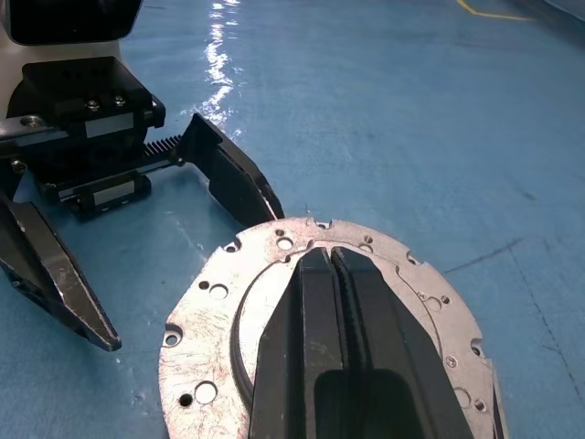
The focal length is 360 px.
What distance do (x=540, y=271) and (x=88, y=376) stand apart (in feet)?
0.70

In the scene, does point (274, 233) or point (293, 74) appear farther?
point (293, 74)

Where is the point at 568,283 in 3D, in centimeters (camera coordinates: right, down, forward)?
(14.4, 3.3, 18.5)

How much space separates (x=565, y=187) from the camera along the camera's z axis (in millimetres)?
240

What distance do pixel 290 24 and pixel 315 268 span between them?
1.163 ft

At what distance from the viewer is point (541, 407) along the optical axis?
0.14 m

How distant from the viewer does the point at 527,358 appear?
0.15 m

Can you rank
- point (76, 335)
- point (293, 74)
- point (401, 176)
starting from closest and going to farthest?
point (76, 335)
point (401, 176)
point (293, 74)

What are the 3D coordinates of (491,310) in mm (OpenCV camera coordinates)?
(95, 42, 168)

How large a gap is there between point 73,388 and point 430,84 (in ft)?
1.08

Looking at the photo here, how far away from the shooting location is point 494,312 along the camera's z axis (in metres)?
0.17

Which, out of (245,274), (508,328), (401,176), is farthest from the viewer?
(401,176)

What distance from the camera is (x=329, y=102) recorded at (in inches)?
10.56

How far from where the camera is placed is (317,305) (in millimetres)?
72

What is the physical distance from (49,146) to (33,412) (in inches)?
3.53

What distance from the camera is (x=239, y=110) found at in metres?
0.25

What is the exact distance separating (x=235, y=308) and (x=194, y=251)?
7.0cm

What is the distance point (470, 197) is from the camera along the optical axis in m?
0.22

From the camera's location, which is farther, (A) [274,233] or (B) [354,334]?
(A) [274,233]

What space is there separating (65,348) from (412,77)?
32.3 centimetres

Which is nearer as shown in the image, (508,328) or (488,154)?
(508,328)

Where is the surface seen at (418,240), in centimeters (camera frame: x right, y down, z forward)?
(6.8, 1.1, 19.0)

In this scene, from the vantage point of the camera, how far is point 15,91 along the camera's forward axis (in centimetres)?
13.1
